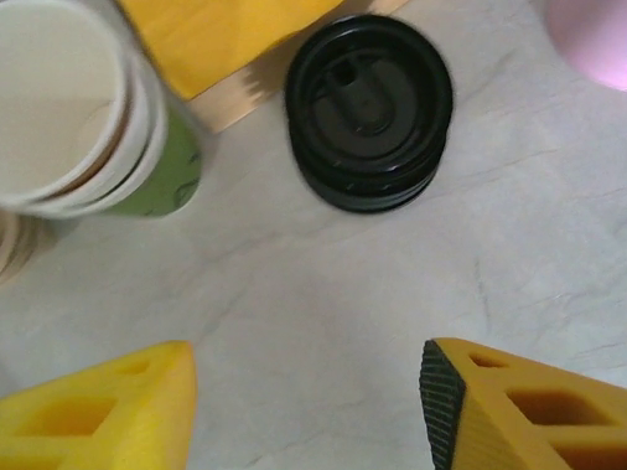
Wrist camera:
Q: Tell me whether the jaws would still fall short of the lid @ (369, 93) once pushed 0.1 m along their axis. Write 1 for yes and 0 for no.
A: 1
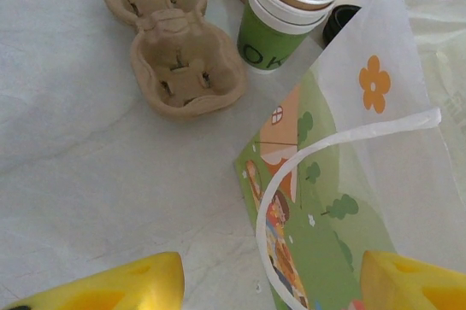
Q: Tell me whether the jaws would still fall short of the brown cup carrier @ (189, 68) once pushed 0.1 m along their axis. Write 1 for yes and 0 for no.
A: 1
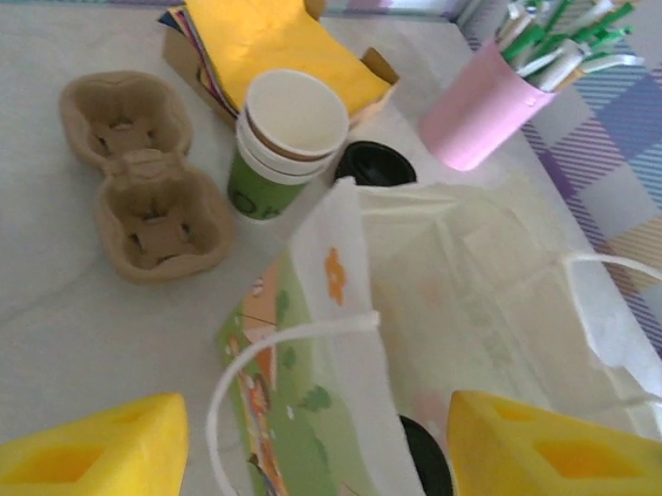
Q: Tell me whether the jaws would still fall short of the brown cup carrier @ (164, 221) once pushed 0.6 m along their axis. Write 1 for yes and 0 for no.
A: 0
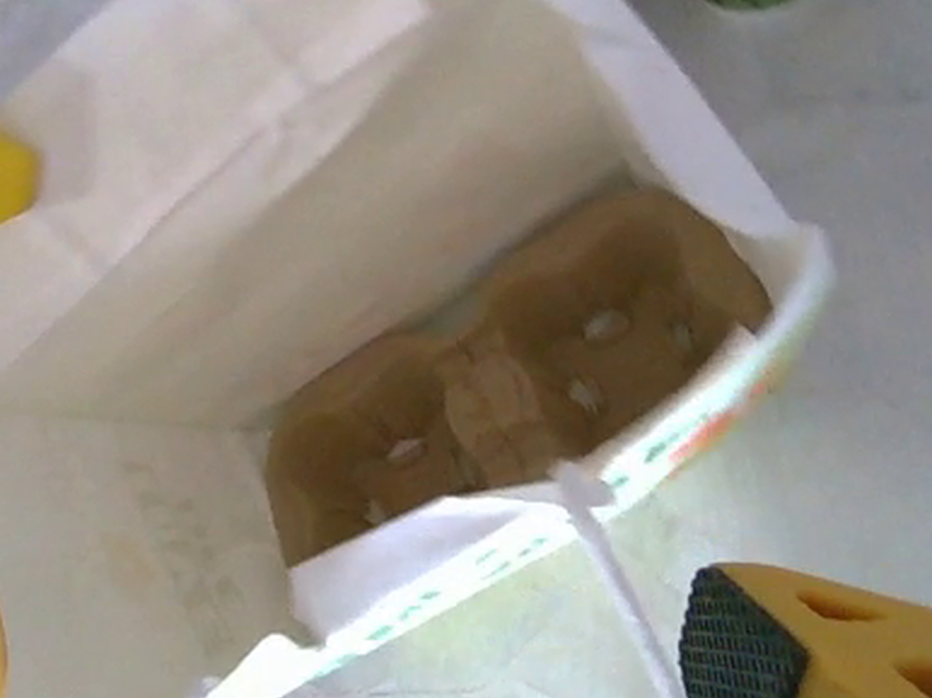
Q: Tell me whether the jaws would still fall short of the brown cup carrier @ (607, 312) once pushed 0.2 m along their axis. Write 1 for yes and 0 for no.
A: 1
